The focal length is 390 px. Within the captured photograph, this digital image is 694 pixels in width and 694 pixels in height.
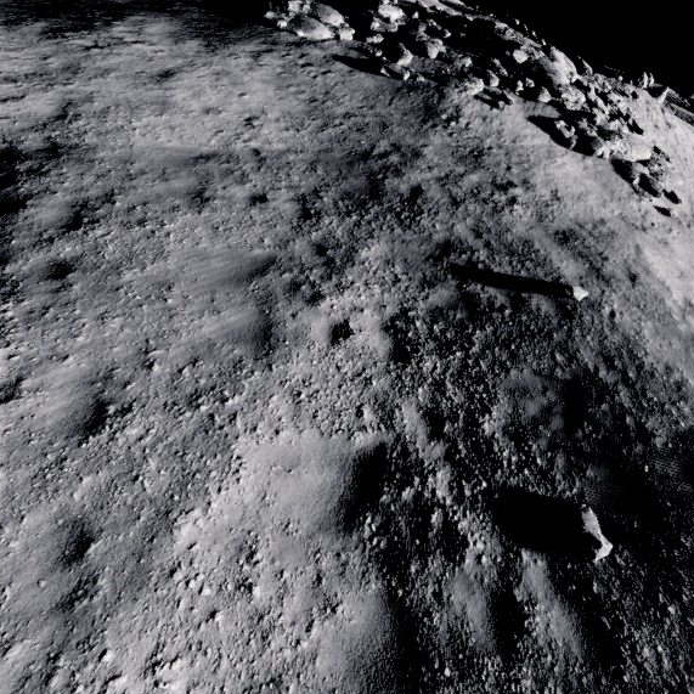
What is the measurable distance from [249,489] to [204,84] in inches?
466

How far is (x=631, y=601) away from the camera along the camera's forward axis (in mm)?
4199

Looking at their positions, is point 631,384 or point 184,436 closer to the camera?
point 184,436

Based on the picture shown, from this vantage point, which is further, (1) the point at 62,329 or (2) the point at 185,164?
(2) the point at 185,164

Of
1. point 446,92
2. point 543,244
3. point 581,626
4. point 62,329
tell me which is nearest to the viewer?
point 581,626

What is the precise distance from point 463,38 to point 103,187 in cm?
1755

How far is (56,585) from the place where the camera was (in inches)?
125

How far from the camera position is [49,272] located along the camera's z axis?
578 centimetres

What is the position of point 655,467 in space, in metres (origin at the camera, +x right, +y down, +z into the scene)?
(4.68, 1.83, 5.68)

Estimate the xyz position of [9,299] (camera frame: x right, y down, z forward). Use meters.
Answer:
(-4.41, -0.61, 5.26)

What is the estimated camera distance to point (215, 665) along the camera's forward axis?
9.93 ft

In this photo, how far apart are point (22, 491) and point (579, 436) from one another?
697 centimetres

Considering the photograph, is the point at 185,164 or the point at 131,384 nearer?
the point at 131,384

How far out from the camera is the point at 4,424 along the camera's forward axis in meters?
4.04

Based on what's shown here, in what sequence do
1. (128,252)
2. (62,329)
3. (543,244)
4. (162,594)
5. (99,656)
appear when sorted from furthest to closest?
(543,244), (128,252), (62,329), (162,594), (99,656)

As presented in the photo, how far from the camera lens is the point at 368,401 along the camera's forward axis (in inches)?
208

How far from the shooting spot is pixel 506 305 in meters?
7.75

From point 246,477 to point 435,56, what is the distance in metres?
18.4

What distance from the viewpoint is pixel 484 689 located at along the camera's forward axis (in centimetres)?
330

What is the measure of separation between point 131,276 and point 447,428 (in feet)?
17.1

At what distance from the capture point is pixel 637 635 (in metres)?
3.92

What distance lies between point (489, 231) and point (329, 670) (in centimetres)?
922

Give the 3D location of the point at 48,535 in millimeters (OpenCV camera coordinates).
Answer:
(-2583, 1638, 3407)
